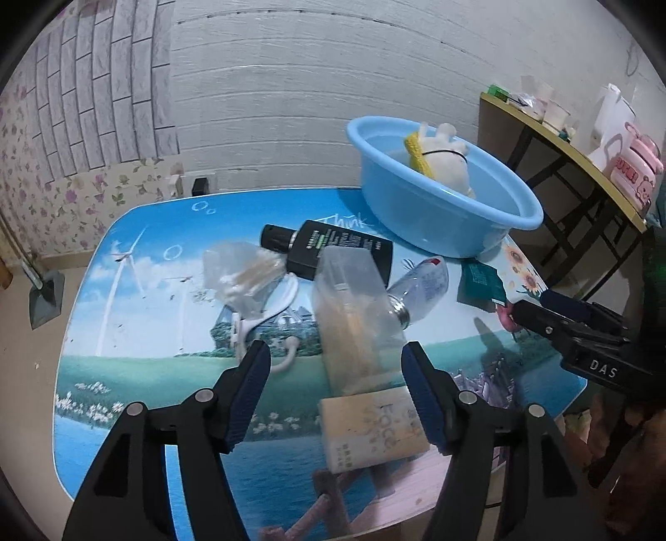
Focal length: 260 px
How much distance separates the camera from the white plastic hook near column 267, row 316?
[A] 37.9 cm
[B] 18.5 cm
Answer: B
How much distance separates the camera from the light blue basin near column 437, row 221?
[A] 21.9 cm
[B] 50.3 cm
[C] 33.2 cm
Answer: A
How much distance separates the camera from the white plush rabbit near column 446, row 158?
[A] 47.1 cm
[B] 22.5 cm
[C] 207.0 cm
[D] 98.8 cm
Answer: B
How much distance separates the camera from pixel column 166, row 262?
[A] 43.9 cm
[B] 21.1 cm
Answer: B
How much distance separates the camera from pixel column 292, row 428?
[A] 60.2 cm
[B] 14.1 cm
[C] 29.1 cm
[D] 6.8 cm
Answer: B
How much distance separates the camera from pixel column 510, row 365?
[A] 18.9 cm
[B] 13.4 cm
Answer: A
